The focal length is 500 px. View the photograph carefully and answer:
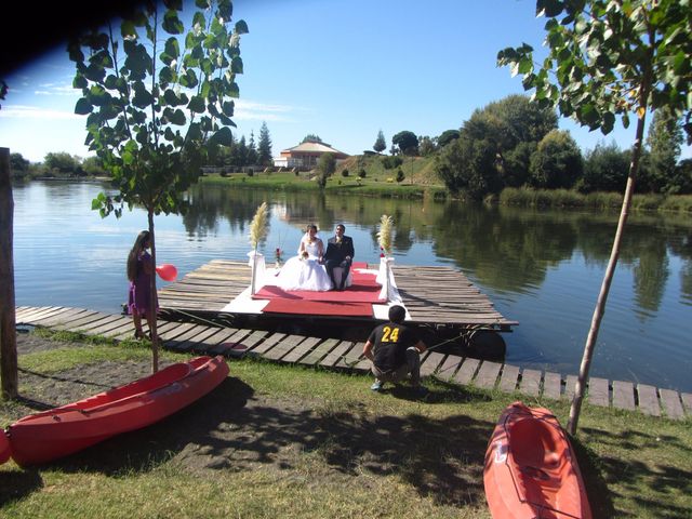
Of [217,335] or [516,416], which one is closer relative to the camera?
[516,416]

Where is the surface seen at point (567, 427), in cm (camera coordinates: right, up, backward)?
(262, -199, -596)

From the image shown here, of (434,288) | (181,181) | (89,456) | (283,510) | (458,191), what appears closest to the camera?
(283,510)

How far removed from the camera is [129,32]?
5227 mm

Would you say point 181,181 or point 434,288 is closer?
point 181,181

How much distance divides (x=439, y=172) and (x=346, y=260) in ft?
202

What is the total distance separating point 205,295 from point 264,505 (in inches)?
350

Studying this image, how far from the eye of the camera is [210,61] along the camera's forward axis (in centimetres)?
567

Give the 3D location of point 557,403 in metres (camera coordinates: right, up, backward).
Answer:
(3.15, -2.15, -7.50)

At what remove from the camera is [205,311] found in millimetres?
11414

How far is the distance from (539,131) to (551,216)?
3113 cm

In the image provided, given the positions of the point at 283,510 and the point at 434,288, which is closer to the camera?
the point at 283,510

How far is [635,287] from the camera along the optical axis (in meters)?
20.2

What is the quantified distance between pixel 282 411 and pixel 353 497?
2095 mm

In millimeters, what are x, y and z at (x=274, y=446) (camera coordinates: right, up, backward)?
(-783, -2032, -5477)

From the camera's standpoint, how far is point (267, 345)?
928 cm

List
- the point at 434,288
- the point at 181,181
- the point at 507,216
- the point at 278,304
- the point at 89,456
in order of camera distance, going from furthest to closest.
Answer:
the point at 507,216
the point at 434,288
the point at 278,304
the point at 181,181
the point at 89,456

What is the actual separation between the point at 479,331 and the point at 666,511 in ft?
21.8

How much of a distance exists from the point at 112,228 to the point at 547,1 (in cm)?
3329

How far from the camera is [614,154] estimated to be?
6481 cm

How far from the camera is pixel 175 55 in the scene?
568 centimetres

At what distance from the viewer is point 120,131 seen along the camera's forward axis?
5.81 m

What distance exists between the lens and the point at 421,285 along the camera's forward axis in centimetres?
1442
